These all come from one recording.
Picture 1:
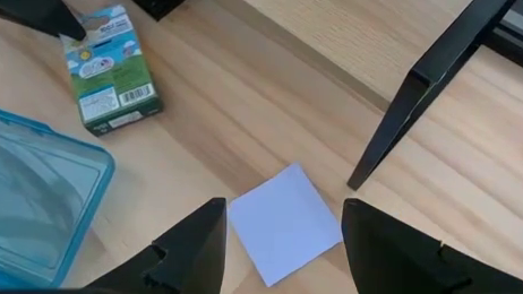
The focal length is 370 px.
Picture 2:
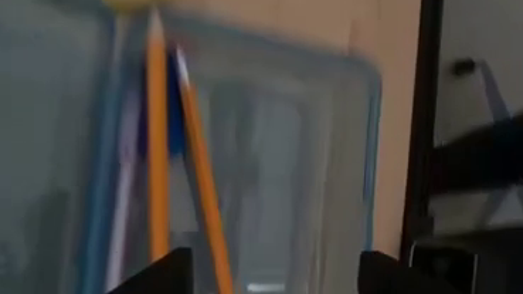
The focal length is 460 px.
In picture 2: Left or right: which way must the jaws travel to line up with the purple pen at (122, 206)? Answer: Left
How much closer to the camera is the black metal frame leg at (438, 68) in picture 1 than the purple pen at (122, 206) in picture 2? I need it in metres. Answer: 0.047 m
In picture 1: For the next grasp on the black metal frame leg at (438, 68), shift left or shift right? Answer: Right
